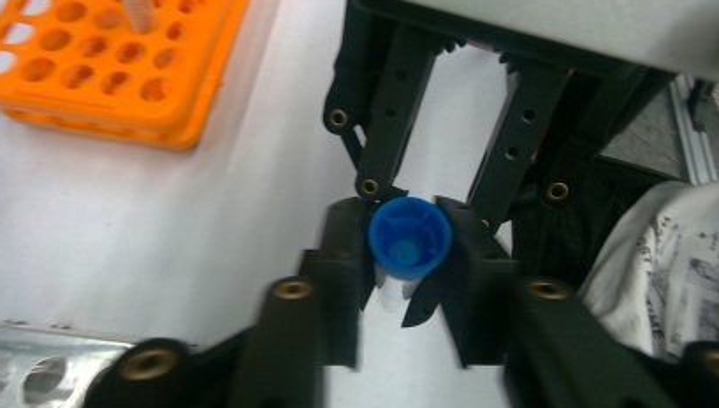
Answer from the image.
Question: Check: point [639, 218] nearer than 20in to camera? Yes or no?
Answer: yes

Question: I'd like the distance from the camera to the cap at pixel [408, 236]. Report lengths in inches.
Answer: 3.8in

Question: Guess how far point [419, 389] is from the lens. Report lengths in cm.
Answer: 21.4cm

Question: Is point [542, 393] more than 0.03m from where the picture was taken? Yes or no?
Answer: yes

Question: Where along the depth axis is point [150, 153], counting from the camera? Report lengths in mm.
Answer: 253mm

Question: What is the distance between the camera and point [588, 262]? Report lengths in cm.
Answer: 36.5cm

